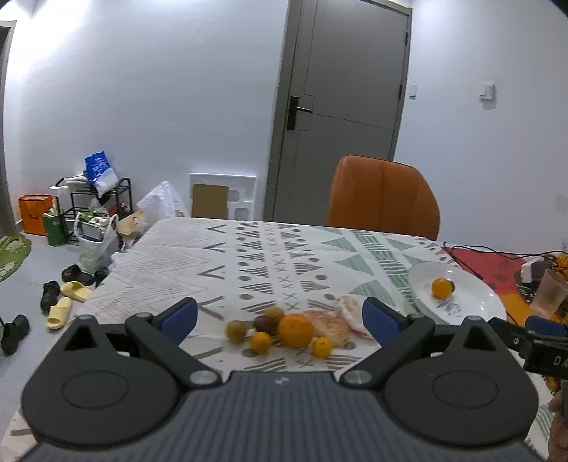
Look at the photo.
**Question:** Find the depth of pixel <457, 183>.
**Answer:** Somewhere near 1109 millimeters.

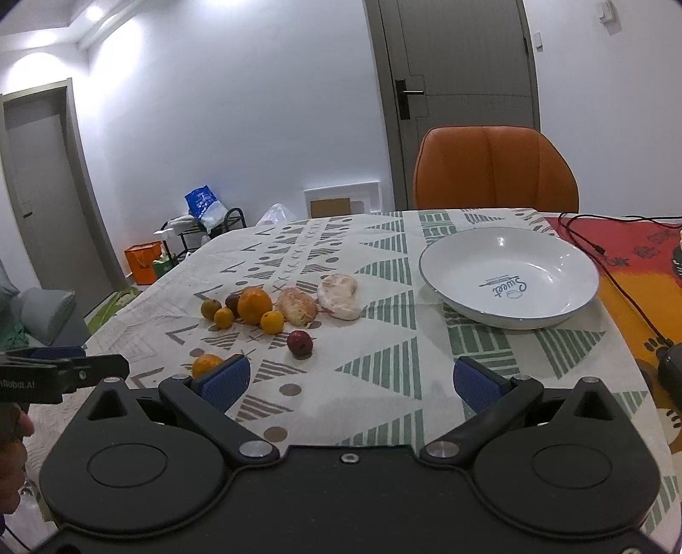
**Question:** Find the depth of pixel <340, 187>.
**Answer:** Somewhere near 1808 millimeters.

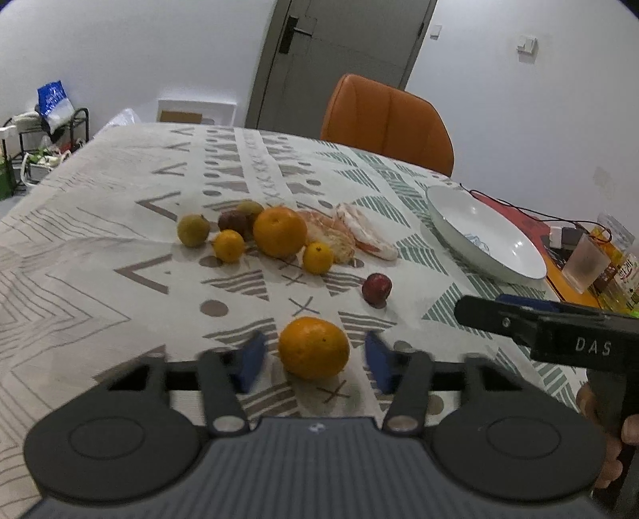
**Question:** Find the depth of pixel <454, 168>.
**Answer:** Somewhere near 1232 millimeters.

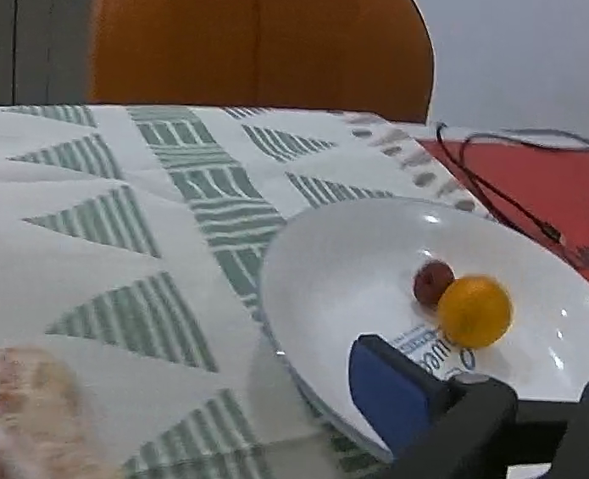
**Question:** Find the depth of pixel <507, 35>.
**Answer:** Somewhere near 1093 millimeters.

